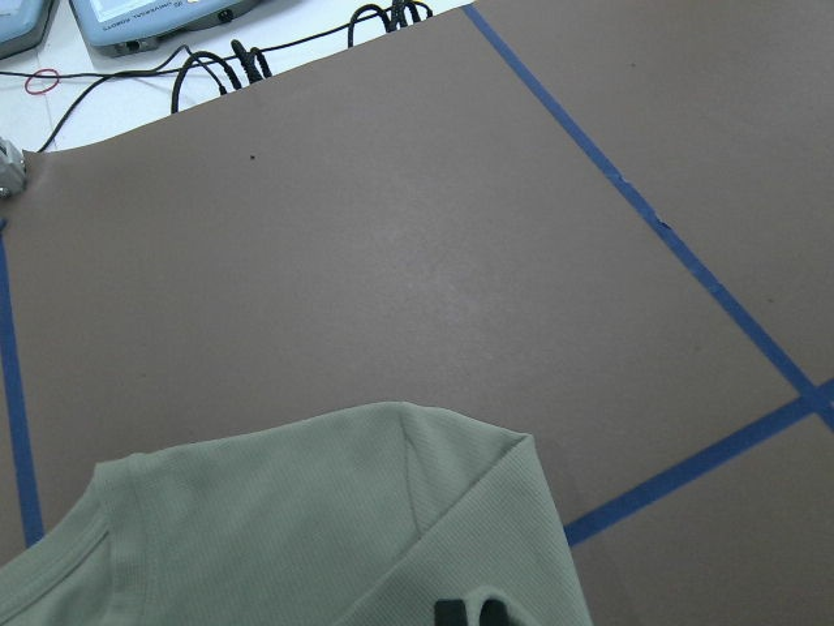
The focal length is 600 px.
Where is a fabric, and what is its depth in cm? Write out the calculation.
Pixel: (357, 515)
Edge pixels: (67, 514), (557, 514)
Apparent span = 557 - 67 = 490 px
True span ~ 25.1 cm
Depth = focal length * true span / apparent span = 600 * 25.1 / 490 = 30.7 cm
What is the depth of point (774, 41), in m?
0.458
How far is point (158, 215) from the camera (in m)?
0.419
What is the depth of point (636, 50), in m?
0.466
